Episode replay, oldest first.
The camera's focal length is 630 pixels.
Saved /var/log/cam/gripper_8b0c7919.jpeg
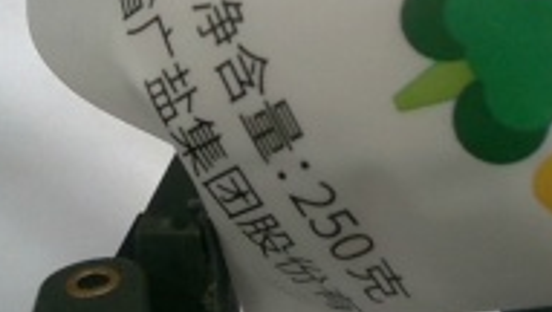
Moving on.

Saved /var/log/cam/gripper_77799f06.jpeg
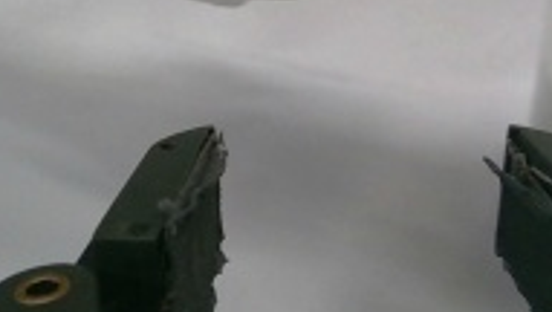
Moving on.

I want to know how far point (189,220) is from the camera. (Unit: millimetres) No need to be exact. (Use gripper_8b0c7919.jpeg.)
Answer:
From the lens, point (189,220) is about 80 millimetres away.
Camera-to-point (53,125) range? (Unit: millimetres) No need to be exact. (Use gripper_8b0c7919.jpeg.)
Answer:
The camera sees point (53,125) at a depth of 210 millimetres.
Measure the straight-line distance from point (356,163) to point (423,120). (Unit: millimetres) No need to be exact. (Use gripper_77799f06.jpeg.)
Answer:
Point (423,120) lies at a distance from point (356,163) of about 24 millimetres.
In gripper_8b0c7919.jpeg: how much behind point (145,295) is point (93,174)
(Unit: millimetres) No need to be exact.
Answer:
The front-to-back separation from point (145,295) back to point (93,174) is 124 millimetres.
